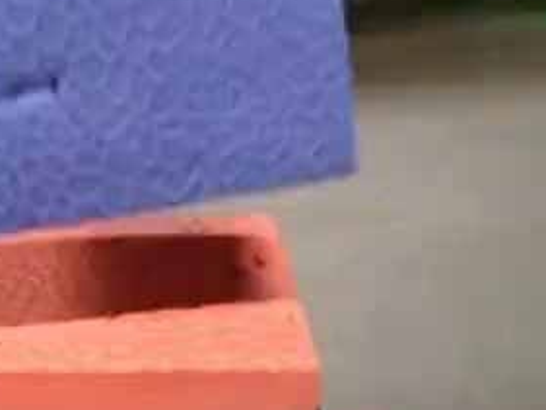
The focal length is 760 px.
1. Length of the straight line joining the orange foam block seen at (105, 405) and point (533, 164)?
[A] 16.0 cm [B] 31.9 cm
B
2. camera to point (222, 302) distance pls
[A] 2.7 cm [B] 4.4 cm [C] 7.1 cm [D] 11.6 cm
D
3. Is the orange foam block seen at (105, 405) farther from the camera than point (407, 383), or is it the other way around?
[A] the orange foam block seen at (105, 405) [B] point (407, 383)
B
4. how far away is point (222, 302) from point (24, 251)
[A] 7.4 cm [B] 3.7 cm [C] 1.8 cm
B
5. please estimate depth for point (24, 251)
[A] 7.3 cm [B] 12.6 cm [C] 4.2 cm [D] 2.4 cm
B
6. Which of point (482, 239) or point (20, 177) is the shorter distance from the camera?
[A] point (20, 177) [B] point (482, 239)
A
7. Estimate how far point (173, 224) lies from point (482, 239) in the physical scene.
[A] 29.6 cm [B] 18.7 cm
B
